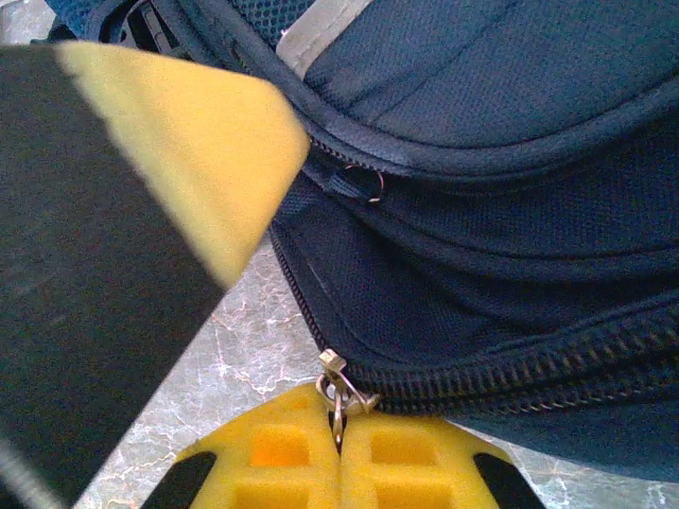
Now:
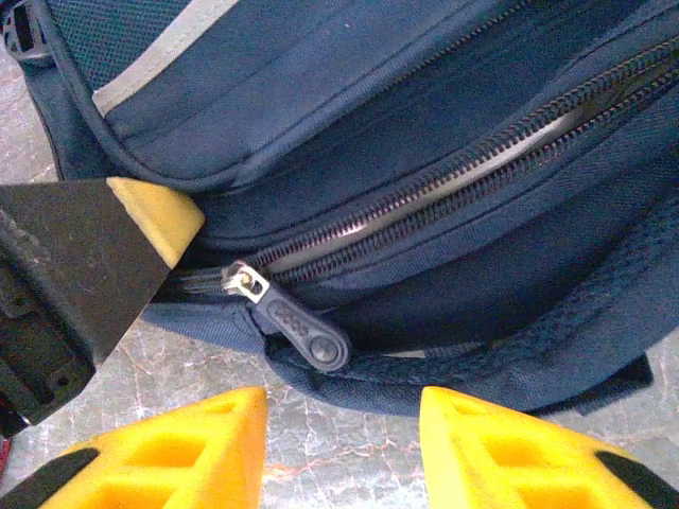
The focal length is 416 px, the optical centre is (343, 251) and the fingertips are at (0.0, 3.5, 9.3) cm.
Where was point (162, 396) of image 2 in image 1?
[244, 354]
